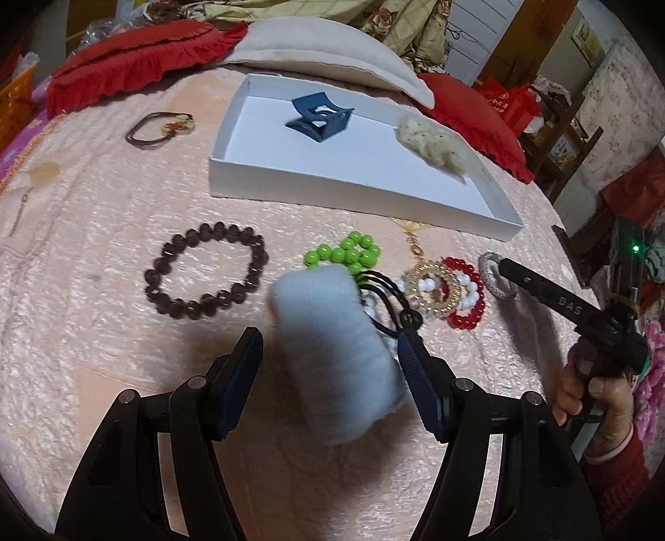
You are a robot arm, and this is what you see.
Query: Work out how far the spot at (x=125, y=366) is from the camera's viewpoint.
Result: 9.5cm
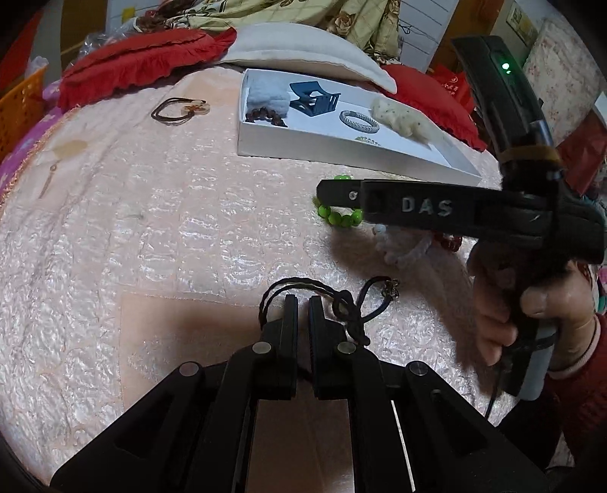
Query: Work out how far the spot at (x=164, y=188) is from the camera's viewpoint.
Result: 15.2cm
